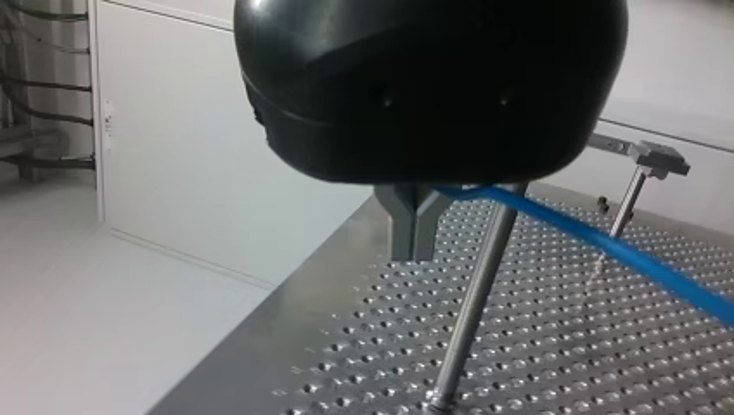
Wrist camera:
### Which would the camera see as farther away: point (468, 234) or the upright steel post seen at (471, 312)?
Point (468, 234).

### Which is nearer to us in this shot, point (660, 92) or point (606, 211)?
Point (606, 211).

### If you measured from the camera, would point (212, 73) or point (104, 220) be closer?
Point (212, 73).

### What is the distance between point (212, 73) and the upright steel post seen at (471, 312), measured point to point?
1.22 meters.

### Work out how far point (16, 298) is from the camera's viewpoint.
1.31 meters.

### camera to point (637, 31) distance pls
1.23 meters.

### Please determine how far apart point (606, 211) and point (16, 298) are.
1.36 meters.

